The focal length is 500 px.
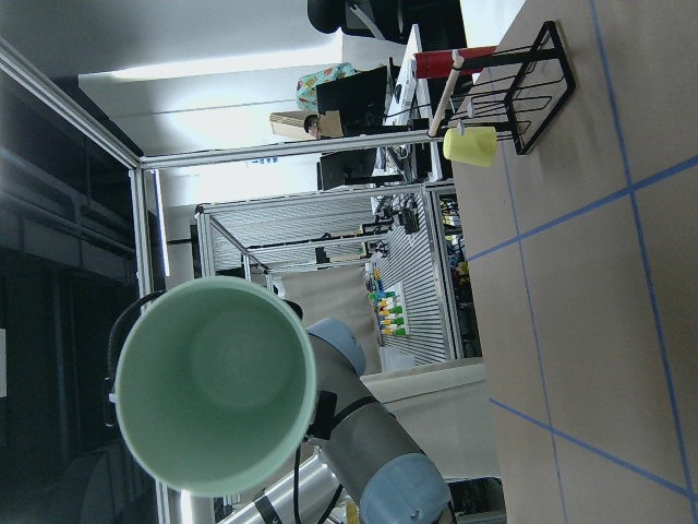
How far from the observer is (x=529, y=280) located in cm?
105.3

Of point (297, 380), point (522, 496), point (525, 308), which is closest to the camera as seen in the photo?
point (297, 380)

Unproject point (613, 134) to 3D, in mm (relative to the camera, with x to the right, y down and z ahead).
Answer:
(370, -175, 703)

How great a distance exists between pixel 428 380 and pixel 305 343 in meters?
1.840

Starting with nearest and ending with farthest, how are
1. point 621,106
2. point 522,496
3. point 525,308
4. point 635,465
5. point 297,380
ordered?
point 297,380, point 621,106, point 635,465, point 525,308, point 522,496

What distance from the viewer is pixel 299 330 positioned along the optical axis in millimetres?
188

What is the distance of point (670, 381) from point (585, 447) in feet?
1.005

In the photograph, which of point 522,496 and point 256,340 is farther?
point 522,496

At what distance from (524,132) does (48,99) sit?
0.927 metres

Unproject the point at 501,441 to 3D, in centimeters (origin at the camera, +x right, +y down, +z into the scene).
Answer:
(42.0, 50.2, 139.1)

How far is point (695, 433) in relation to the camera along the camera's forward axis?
2.021 ft

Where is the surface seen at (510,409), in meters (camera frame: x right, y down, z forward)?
(0.410, 0.379, 1.275)

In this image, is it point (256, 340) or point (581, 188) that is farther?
point (581, 188)

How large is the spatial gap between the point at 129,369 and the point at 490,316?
1250 millimetres

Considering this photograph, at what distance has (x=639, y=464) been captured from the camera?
740mm

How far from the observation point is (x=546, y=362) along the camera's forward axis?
102.0cm

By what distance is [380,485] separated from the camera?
0.481m

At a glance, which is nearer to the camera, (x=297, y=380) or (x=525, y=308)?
(x=297, y=380)

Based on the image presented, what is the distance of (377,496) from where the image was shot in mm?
478

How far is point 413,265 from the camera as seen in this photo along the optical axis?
253.3 centimetres

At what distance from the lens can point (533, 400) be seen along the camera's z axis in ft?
3.669

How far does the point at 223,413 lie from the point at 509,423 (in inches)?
47.33

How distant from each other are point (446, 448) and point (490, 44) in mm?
1426
